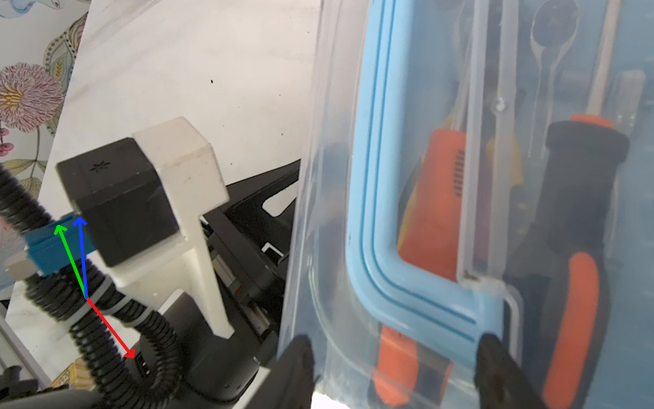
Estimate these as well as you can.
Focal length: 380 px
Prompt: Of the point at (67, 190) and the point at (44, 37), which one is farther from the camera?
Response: the point at (44, 37)

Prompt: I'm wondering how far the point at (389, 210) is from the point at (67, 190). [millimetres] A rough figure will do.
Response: about 110 millimeters

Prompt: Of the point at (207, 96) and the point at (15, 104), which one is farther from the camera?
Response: the point at (15, 104)

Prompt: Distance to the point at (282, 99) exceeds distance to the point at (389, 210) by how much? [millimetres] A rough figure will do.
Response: about 203 millimeters

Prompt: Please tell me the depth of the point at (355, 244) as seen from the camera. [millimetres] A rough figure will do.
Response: about 128 millimeters

